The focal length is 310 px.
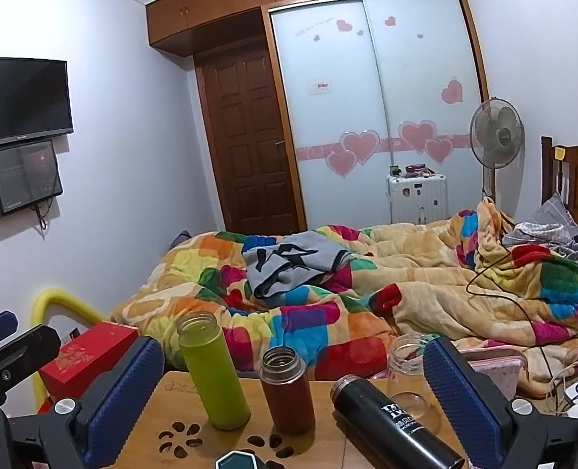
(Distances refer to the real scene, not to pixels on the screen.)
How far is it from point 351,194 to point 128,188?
1618mm

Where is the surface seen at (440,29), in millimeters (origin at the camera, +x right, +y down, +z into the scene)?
(1113, -1550, 1736)

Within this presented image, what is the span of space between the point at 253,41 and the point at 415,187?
2.111 metres

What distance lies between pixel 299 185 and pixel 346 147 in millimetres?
461

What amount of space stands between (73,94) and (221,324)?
164.4cm

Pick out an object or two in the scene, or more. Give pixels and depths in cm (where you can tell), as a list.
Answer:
- shorter brown bottle (286, 390): 34.3 cm
- red box (90, 355): 59.1 cm
- clear glass jar (408, 383)
- green bottle (212, 370): 36.2 cm
- colourful patchwork blanket (398, 292): 73.5 cm
- black flask (398, 428): 28.7 cm

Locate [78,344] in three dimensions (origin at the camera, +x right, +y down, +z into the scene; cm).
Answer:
(-55.3, 28.0, 63.7)

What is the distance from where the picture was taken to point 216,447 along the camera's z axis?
0.356 m

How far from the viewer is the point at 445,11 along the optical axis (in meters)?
1.667

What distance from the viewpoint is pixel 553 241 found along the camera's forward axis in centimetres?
62.9

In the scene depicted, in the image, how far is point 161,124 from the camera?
7.646 feet

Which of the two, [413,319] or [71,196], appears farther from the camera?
[71,196]

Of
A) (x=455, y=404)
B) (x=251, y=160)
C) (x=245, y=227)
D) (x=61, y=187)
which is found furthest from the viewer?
(x=245, y=227)

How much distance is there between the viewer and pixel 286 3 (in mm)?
1856

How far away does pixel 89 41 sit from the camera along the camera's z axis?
140.4cm

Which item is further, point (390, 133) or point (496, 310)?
point (390, 133)

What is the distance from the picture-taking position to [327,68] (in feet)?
6.703

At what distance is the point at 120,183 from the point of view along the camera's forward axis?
1.810 m
